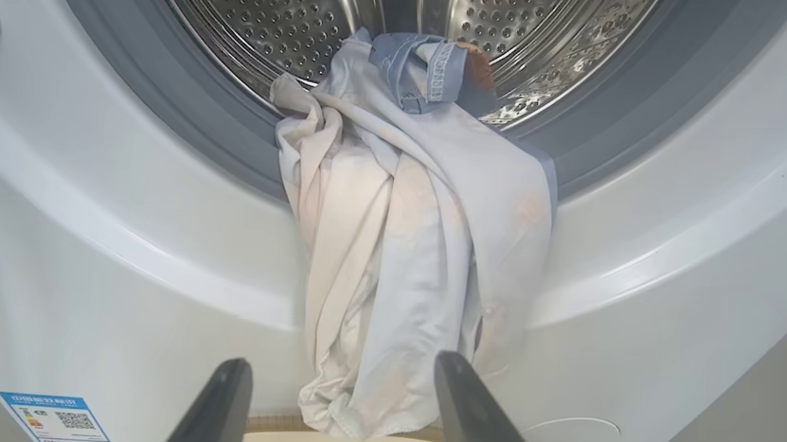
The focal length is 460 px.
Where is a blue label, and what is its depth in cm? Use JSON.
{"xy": [57, 425], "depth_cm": 35.4}
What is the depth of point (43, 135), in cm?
21.0
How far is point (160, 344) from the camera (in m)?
0.291
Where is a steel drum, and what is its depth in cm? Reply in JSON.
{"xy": [318, 1], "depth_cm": 45.6}
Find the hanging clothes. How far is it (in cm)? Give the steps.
Location: (414, 237)
Opposite edges: (303, 239), (555, 215)
Apparent span = √((555 - 303)² + (239 - 215)²) = 253 px
Physical span ≈ 12.9 cm
Distance from the camera = focal length · physical span / apparent span = 460 · 12.9 / 253 = 23.5 cm
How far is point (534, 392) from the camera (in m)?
0.340
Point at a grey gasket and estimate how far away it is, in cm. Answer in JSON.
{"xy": [177, 96], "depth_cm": 20.4}
